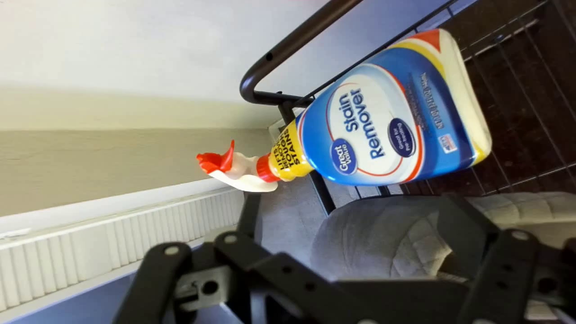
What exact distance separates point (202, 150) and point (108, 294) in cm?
170.0

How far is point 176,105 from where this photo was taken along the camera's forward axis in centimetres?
113.4

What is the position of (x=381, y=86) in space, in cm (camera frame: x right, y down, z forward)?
(7.0, -5.9, 25.1)

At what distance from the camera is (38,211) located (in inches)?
32.37

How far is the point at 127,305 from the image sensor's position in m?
0.09

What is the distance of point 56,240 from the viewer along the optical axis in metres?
1.12

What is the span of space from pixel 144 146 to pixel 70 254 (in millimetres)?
458

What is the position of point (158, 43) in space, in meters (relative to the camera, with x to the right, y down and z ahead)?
(-0.303, -0.277, 0.764)

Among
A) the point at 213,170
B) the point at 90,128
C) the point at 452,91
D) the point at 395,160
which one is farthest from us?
the point at 90,128

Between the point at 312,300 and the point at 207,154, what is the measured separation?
1.017 feet

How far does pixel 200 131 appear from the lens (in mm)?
1436

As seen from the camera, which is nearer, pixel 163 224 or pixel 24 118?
pixel 24 118

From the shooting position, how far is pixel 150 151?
116.4 centimetres

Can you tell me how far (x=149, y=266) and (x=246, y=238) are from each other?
0.105ft

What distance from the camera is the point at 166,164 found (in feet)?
3.91

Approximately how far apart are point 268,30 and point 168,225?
0.99 m

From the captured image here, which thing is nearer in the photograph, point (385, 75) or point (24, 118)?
point (385, 75)

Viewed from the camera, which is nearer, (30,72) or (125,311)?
(125,311)

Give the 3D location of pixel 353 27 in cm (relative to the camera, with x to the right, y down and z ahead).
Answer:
(17.9, -38.4, 93.2)

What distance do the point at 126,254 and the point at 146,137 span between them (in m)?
0.51

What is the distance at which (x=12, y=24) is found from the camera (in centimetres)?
54.0

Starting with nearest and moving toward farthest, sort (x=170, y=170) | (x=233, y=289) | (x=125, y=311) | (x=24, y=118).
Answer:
(x=125, y=311), (x=233, y=289), (x=24, y=118), (x=170, y=170)

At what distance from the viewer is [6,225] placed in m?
0.83
